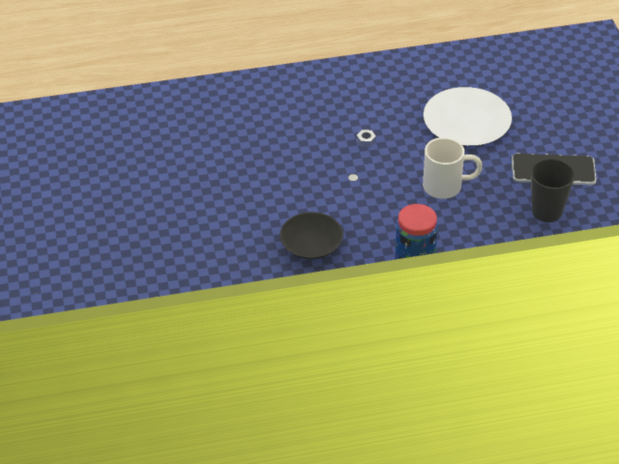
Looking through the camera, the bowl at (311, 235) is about 8.9 ft away.
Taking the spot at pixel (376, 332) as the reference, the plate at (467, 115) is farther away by 3.1 ft.
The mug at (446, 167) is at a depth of 9.0 ft.
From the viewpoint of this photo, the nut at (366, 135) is 9.6 ft away.
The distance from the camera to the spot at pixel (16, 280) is 8.7 ft.
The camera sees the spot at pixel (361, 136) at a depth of 9.5 ft.
